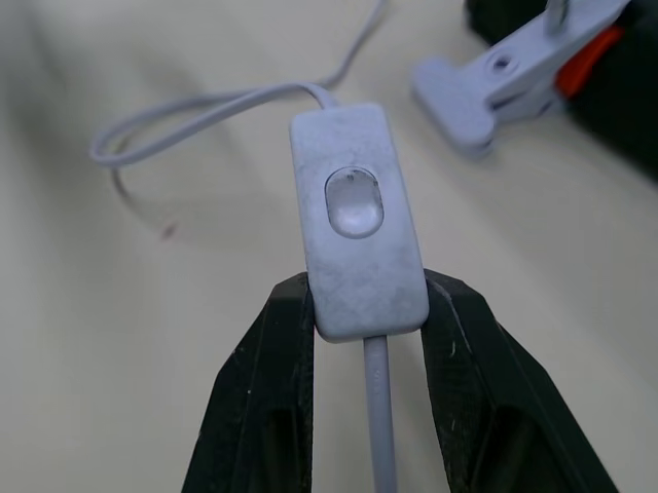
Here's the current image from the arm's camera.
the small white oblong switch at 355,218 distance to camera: 3.5 in
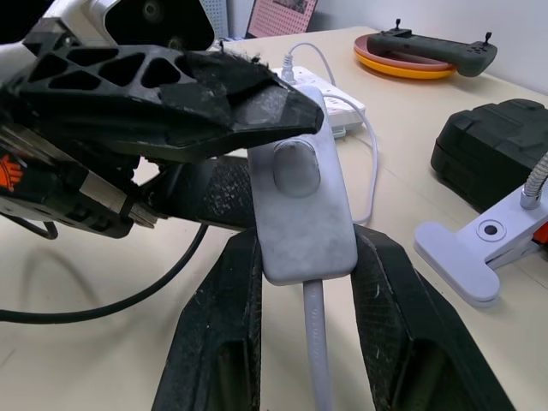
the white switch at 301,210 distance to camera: 3.5 in
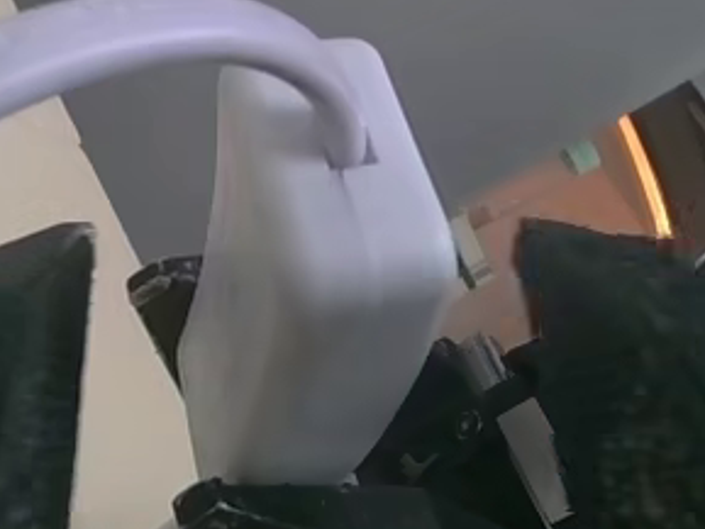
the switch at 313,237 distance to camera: 3.4 in
